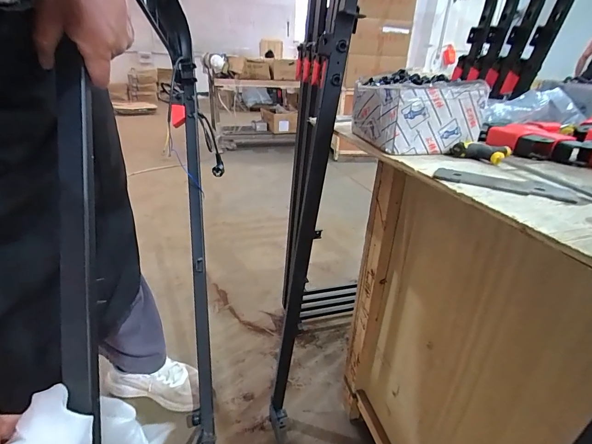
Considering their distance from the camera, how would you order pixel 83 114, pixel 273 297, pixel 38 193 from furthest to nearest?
pixel 273 297 > pixel 38 193 > pixel 83 114

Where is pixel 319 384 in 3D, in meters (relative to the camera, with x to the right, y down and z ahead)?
(0.070, 0.477, 0.956)

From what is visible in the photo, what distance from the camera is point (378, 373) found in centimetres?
72.1

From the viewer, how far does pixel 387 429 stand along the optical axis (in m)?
0.695

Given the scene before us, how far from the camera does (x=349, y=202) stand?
1812 mm

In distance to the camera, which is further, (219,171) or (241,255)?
(241,255)

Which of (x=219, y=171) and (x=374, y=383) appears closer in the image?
(x=374, y=383)

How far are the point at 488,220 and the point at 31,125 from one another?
60.1 cm

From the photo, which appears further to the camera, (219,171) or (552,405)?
(219,171)

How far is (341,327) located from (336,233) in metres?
0.749

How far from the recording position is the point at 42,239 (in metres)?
0.475

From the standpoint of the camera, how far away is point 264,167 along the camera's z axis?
2.563m

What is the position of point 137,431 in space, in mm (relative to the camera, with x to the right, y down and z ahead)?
(-190, 252, 389)

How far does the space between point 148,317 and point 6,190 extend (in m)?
0.500

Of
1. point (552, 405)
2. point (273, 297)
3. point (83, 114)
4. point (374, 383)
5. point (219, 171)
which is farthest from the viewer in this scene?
point (273, 297)

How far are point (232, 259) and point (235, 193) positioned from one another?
96.9cm

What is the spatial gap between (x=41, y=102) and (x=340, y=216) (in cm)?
153.5

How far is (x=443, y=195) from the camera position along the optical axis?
49.0 centimetres

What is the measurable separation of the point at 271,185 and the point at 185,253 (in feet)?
3.444

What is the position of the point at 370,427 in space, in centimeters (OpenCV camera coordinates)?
(17.1, 47.1, 74.2)

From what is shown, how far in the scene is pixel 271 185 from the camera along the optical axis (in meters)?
2.433

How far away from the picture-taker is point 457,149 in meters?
0.404

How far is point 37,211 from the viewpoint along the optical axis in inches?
18.11
